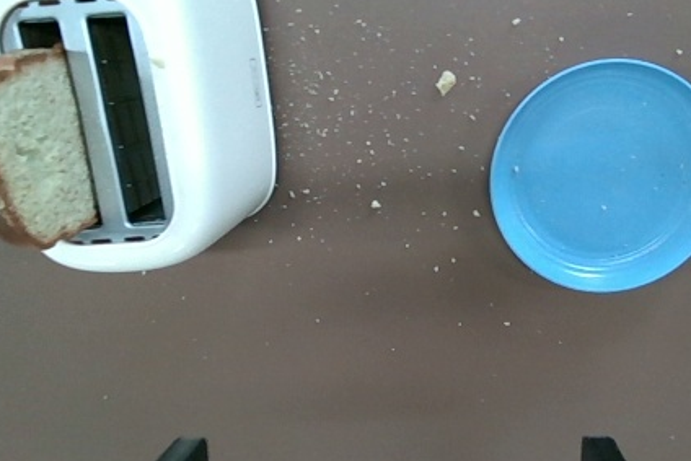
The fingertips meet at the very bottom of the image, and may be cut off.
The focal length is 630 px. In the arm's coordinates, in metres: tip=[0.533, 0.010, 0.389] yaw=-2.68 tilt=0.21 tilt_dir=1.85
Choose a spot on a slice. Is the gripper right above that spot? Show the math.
Slice: pixel (20, 155)
Spot straight below the gripper: (442, 152)
Offset right in the picture ≈ -0.219 m
Offset up in the picture ≈ 0.043 m
Picture right, in the arm's axes = (cos(yaw), sin(yaw)) = (cos(-2.68), sin(-2.68)) = (-0.895, -0.445)
Picture up, in the arm's axes = (-sin(yaw), cos(yaw)) = (0.445, -0.895)
Move = offset right × picture right + offset up × picture up = -0.219 × (-0.895, -0.445) + 0.043 × (0.445, -0.895) = (0.215, 0.059) m
New position = tip + move = (0.533, 0.010) + (0.215, 0.059) = (0.748, 0.069) m
Length of the move = √(0.215² + 0.059²) = 0.223 m
Lined up (within 0.02 m)? 0.223 ≥ 0.02, so no
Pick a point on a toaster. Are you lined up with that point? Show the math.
Toaster: pixel (147, 2)
Spot straight below the gripper: (442, 152)
Offset right in the picture ≈ -0.163 m
Offset up in the picture ≈ 0.121 m
Picture right, in the arm's axes = (cos(yaw), sin(yaw)) = (cos(-2.68), sin(-2.68)) = (-0.895, -0.445)
Picture up, in the arm's axes = (-sin(yaw), cos(yaw)) = (0.445, -0.895)
Move = offset right × picture right + offset up × picture up = -0.163 × (-0.895, -0.445) + 0.121 × (0.445, -0.895) = (0.200, -0.036) m
New position = tip + move = (0.533, 0.010) + (0.200, -0.036) = (0.733, -0.026) m
Length of the move = √(0.200² + (-0.036)²) = 0.203 m
Lined up (within 0.02 m)? 0.203 ≥ 0.02, so no
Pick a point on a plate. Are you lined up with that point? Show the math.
Plate: pixel (611, 160)
Spot straight below the gripper: (442, 152)
Offset right in the picture ≈ 0.145 m
Offset up in the picture ≈ -0.007 m
Picture right, in the arm's axes = (cos(yaw), sin(yaw)) = (cos(-2.68), sin(-2.68)) = (-0.895, -0.445)
Picture up, in the arm's axes = (-sin(yaw), cos(yaw)) = (0.445, -0.895)
Move = offset right × picture right + offset up × picture up = 0.145 × (-0.895, -0.445) + (-0.007) × (0.445, -0.895) = (-0.133, -0.058) m
New position = tip + move = (0.533, 0.010) + (-0.133, -0.058) = (0.400, -0.048) m
Length of the move = √((-0.133)² + (-0.058)²) = 0.145 m
Lined up (within 0.02 m)? 0.145 ≥ 0.02, so no
